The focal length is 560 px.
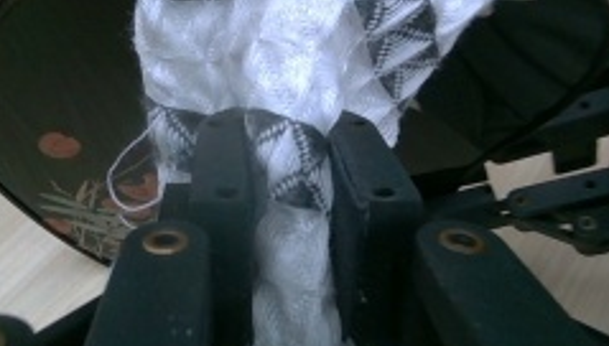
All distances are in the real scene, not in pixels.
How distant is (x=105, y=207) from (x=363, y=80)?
0.164 m

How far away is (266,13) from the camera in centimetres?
9.1

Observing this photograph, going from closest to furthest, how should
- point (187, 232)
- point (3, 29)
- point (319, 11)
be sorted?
point (187, 232), point (319, 11), point (3, 29)

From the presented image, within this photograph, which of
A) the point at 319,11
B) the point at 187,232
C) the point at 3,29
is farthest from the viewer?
the point at 3,29

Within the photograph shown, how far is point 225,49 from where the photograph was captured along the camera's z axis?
9.5 cm

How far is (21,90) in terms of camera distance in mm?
160

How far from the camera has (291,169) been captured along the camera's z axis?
0.089 meters

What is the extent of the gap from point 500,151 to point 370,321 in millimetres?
164

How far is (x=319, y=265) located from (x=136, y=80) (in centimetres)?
10.0

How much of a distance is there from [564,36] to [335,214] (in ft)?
0.424

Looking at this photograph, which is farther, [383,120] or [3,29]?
[3,29]

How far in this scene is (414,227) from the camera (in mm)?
77

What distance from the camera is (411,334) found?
80mm

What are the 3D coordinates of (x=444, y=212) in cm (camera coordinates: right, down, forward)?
(5.4, 1.5, 22.9)

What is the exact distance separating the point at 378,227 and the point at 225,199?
2.1 cm

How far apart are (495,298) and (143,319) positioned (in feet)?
0.121

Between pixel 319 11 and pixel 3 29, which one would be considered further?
pixel 3 29

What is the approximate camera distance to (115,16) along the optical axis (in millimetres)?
142

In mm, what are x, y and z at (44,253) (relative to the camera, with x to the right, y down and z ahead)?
(-138, 43, 283)

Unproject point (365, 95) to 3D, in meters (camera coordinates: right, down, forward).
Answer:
(0.010, -0.014, 0.098)

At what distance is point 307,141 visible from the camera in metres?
0.090

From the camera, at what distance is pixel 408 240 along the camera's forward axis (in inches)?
3.02

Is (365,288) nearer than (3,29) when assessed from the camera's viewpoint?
Yes
